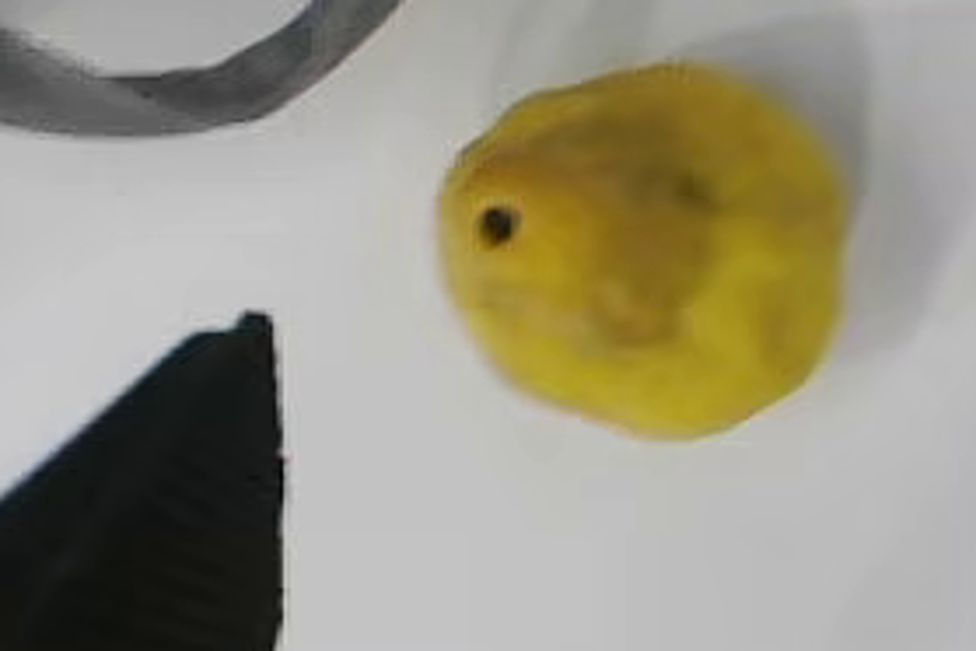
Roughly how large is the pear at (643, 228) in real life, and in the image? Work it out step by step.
Actual size ≈ 6.5 cm
Opposite edges: (643, 68), (643, 435)
Apparent size = 435 − 68 = 367 px
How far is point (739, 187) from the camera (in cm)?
28.8
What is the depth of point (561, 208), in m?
0.261
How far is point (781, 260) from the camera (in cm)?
28.7
